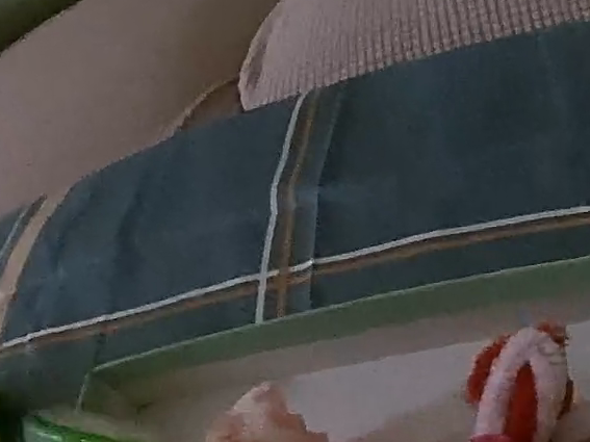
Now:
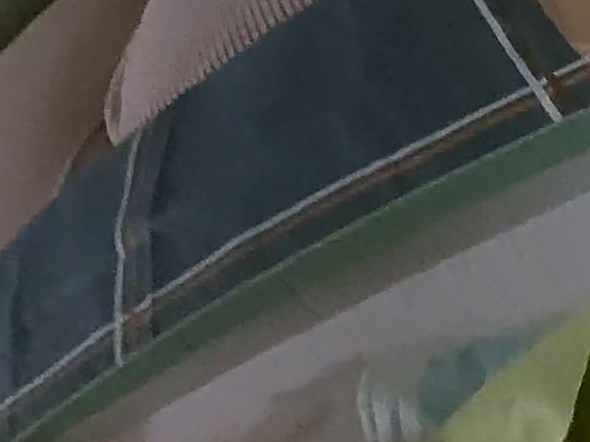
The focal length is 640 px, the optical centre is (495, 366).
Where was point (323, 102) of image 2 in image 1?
[523, 133]
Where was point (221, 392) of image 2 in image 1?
[392, 373]
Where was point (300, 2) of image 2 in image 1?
[485, 31]
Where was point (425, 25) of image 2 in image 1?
out of view
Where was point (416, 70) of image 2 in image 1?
out of view
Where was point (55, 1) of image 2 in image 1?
out of view
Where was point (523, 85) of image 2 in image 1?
out of view
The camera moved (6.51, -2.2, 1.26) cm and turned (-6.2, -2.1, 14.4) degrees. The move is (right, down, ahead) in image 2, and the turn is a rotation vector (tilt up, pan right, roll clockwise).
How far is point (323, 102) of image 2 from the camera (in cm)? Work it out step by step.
Same point in image 1: (523, 133)
Lens distortion: too large to triangulate
Depth by eye ≈ 24.8 cm
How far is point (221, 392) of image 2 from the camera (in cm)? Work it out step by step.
Same point in image 1: (392, 373)
Lens distortion: too large to triangulate
Depth by eye ≈ 20.4 cm
